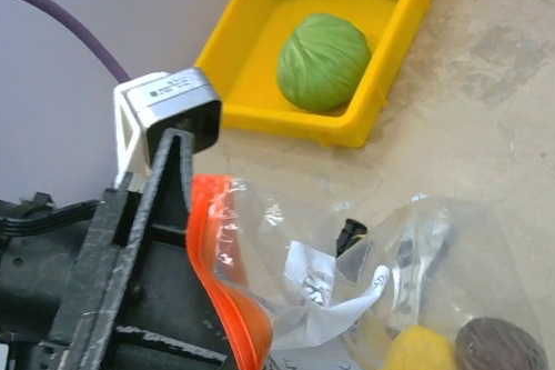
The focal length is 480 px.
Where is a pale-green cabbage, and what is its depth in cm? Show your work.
Pixel: (326, 51)
Edges: (300, 108), (342, 19)
Span in pixels = √((342 - 300)² + (108 - 19)²) = 98 px
Physical span ≈ 9.4 cm
Depth = focal length · physical span / span in pixels = 480 · 9.4 / 98 = 46.0 cm
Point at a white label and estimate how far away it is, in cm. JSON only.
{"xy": [316, 271], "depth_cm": 42.4}
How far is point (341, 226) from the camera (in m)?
0.471
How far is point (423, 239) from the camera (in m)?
0.411
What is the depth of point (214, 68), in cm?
60.6
